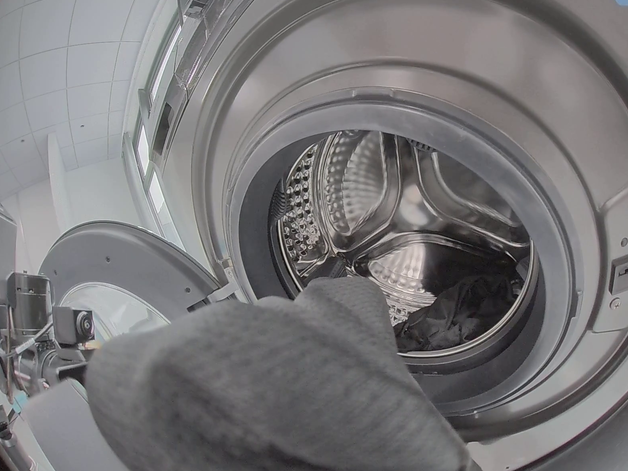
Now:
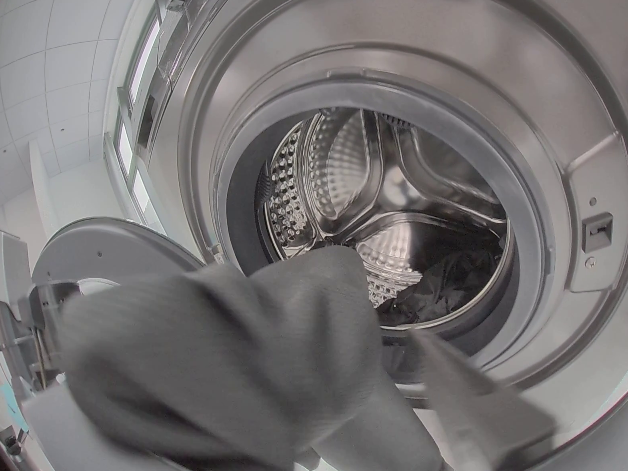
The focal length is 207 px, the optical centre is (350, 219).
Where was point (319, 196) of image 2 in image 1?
[333, 211]
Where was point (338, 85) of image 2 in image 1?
[363, 106]
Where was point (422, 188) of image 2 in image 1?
[438, 208]
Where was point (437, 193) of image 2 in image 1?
[453, 213]
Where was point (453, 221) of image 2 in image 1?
[468, 243]
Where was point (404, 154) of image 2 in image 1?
[422, 172]
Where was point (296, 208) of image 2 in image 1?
[310, 222]
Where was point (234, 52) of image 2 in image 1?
[253, 64]
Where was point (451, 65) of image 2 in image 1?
[488, 90]
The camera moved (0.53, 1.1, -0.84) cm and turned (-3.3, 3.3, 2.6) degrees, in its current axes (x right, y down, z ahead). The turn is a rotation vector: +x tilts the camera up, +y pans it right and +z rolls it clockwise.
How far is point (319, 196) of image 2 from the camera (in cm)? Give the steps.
In image 1: (333, 211)
Lens distortion: small
Without the rotation = (333, 211) rotated by (3.3, -3.3, -2.6) degrees = (320, 200)
Parallax in y = 200 − 196 = 4 px, too small to triangulate
Depth by eye ≈ 51.5 cm
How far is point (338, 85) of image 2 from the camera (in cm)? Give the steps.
In image 1: (363, 106)
Lens distortion: too large to triangulate
Depth by eye ≈ 10.3 cm
